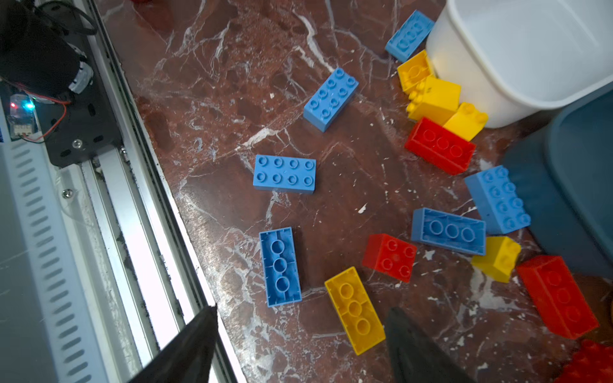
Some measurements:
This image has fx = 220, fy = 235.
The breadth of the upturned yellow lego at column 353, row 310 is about 3.3 cm.
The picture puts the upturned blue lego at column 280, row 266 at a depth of 21.1 cm.
